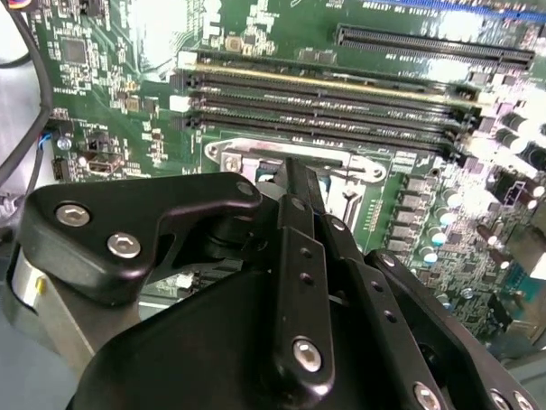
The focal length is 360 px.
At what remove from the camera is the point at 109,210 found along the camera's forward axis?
0.261 feet

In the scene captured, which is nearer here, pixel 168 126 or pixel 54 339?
pixel 54 339

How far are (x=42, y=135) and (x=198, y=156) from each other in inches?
3.26

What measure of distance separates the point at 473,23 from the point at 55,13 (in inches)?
7.96

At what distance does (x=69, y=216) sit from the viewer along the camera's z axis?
0.073m

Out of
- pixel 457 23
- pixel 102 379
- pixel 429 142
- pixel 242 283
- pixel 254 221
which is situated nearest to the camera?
pixel 102 379

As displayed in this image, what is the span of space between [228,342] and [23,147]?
166mm

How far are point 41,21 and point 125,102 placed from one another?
0.054 m

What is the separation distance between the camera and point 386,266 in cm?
11.7

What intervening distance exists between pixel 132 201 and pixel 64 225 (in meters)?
0.018

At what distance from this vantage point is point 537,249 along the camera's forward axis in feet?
0.647

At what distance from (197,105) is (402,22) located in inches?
4.19

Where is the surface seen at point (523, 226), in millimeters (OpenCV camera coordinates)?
(151, 13, 215)

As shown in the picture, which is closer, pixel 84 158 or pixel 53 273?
pixel 53 273

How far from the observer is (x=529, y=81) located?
0.178 metres

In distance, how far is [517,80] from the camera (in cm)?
17.8

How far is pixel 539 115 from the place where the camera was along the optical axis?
186 millimetres

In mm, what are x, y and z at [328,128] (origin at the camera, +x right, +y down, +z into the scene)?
(30, -41, 193)

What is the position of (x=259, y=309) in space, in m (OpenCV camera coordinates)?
(-0.003, 0.023, 0.081)

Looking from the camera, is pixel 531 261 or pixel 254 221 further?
pixel 531 261

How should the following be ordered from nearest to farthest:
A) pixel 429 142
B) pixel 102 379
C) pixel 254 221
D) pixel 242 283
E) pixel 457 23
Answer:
pixel 102 379 < pixel 242 283 < pixel 254 221 < pixel 457 23 < pixel 429 142

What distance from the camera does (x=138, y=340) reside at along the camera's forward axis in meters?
0.061

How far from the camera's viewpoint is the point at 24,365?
20.7cm
